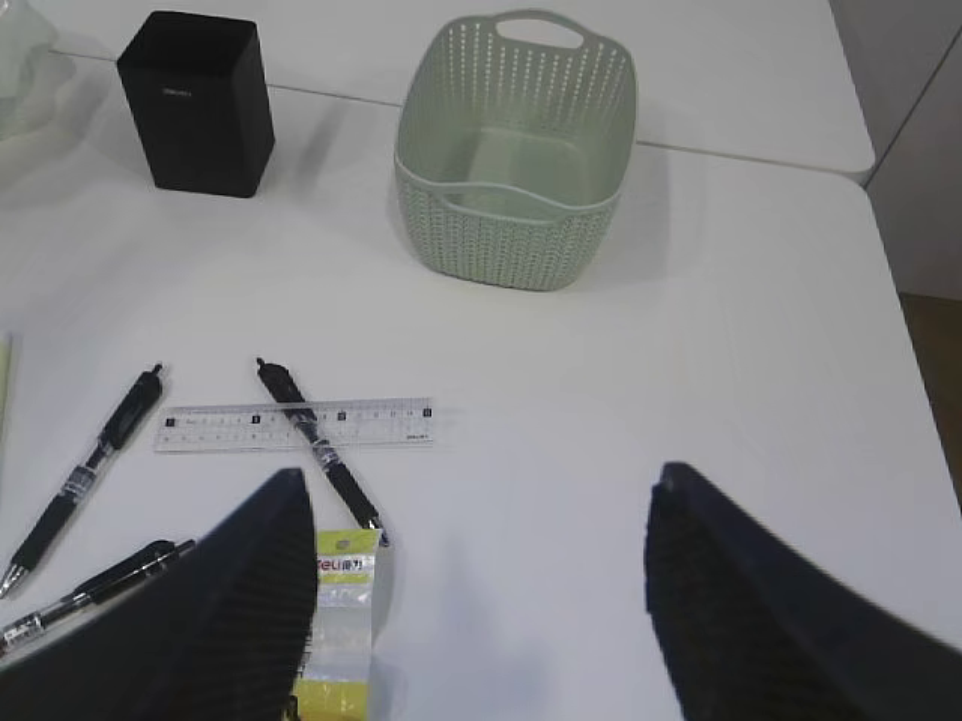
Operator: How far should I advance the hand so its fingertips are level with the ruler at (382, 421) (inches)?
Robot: Around 11.1 inches to go.
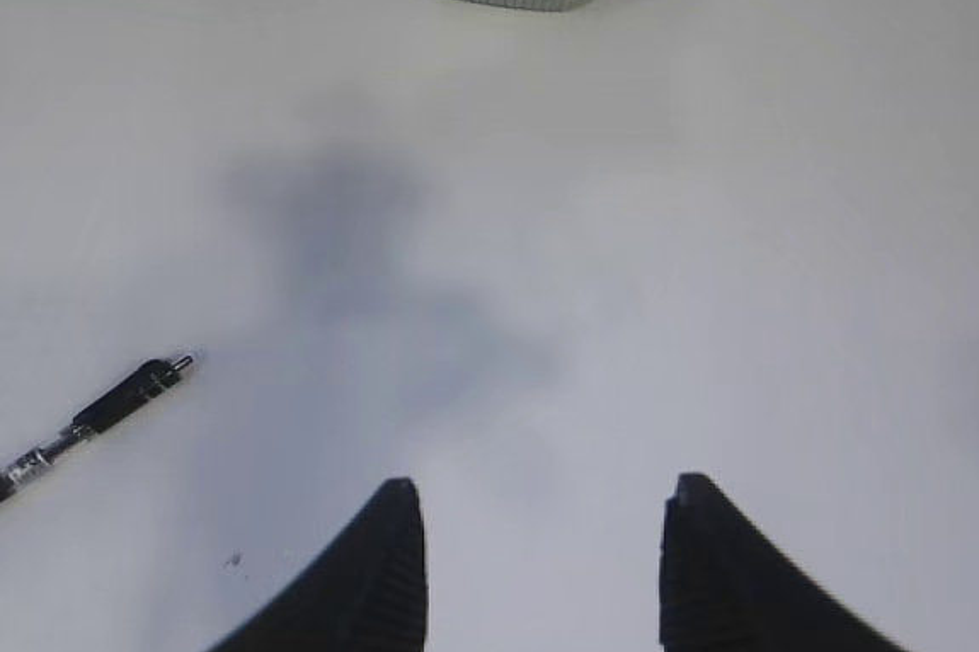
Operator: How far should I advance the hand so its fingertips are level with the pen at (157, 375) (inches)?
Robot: Around 10.0 inches to go.
